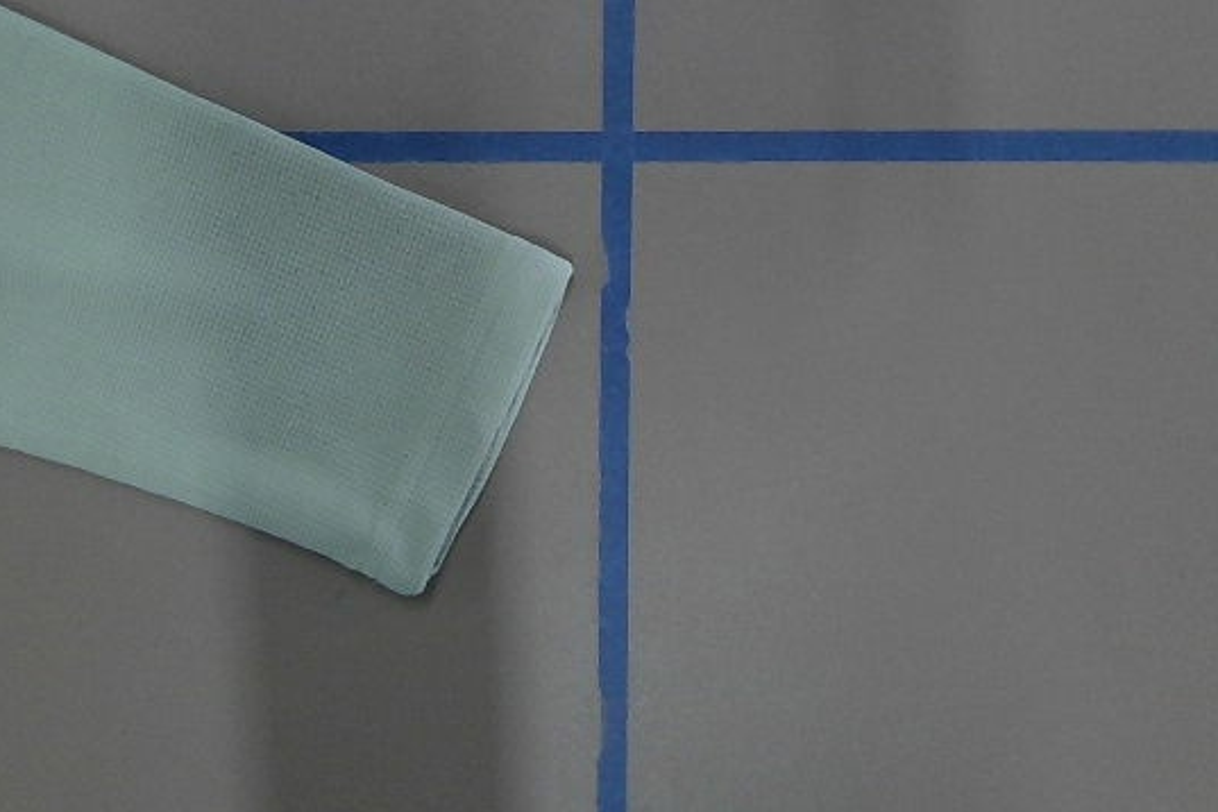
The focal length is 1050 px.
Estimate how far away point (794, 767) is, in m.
0.35
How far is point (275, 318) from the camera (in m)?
0.35
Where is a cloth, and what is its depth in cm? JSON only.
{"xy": [141, 291], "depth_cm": 35.0}
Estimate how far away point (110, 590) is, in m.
0.36
